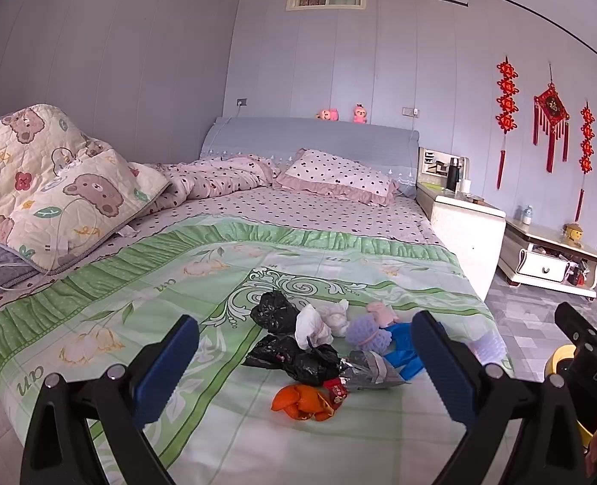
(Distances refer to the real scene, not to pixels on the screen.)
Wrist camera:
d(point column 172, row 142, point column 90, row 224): 1717 mm
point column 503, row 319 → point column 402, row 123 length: 1842 mm
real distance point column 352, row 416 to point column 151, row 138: 2238 mm
